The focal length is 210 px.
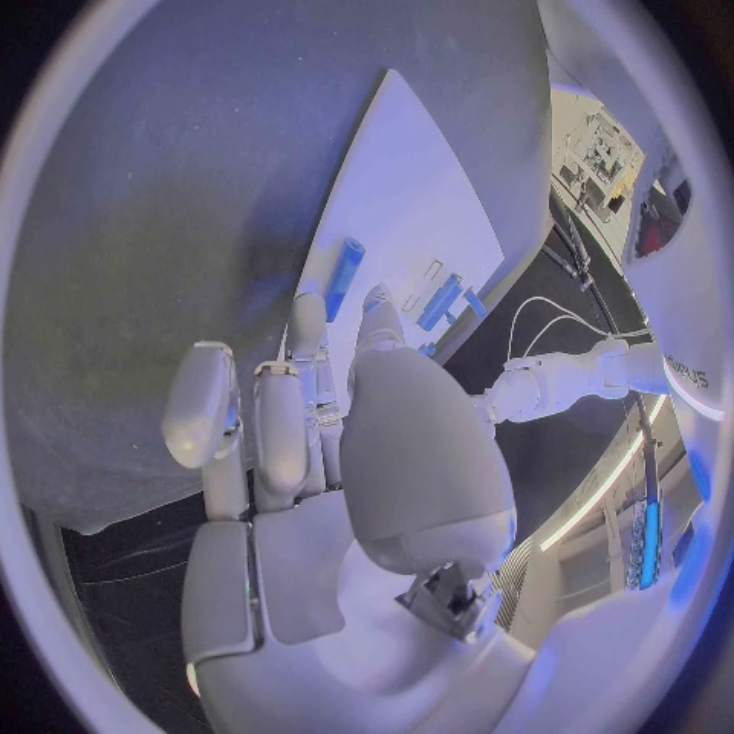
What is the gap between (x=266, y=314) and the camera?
0.132 metres

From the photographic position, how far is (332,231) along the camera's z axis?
111 millimetres

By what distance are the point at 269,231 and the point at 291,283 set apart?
0.118 feet

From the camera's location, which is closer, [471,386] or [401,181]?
[401,181]

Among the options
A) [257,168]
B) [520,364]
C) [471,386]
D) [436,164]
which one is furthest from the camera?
[471,386]

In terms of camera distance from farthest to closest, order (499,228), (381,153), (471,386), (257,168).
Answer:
1. (471,386)
2. (499,228)
3. (381,153)
4. (257,168)

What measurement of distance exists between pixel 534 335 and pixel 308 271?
820 millimetres

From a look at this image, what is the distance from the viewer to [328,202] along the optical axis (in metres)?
0.098

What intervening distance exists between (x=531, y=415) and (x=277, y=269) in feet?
1.638

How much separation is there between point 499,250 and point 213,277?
39.7 centimetres

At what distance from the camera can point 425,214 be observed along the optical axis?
0.143m

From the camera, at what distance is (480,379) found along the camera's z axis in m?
0.718

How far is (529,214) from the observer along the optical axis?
265mm

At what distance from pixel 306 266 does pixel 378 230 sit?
0.174 feet

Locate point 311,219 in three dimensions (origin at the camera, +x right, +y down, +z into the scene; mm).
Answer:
(-27, -66, 102)

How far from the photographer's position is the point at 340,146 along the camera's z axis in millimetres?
79

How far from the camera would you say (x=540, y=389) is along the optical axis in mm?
338

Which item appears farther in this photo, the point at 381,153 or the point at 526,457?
the point at 526,457

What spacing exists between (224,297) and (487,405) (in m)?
0.494

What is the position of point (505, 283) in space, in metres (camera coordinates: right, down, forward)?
(0.434, -0.198, 0.510)

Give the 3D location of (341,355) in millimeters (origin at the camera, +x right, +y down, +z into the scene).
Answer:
(-20, -9, 224)

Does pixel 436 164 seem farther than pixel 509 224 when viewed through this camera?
No

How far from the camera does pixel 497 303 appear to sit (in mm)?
663
